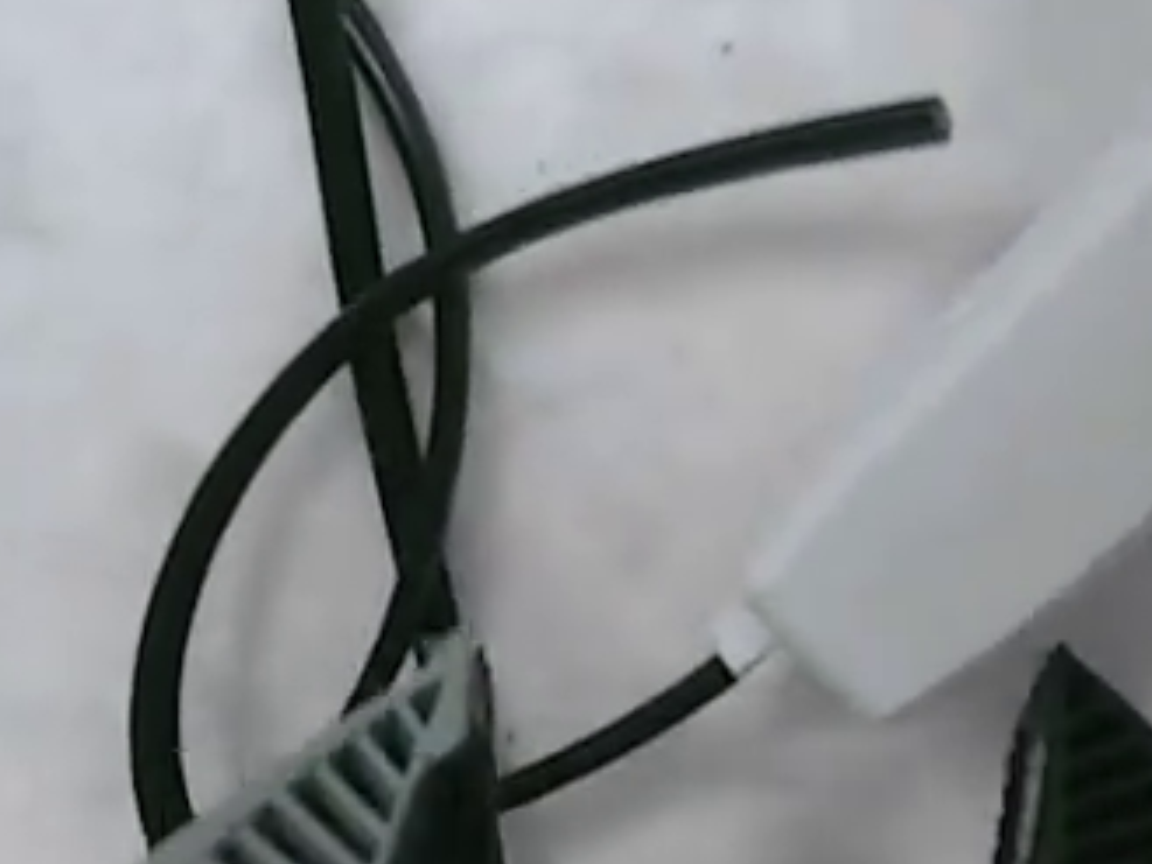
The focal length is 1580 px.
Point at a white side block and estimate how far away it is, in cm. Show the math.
Position in the image: (1136, 330)
Edges: (936, 335), (1122, 544)
Apparent size = √((1122 - 936)² + (544 - 335)²) = 280 px
Real size ≈ 2.2 cm
Depth = focal length · real size / apparent size = 1580 · 2.2 / 280 = 12.4 cm
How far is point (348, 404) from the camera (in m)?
0.161
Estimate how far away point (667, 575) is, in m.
0.156
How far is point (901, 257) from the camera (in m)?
0.145
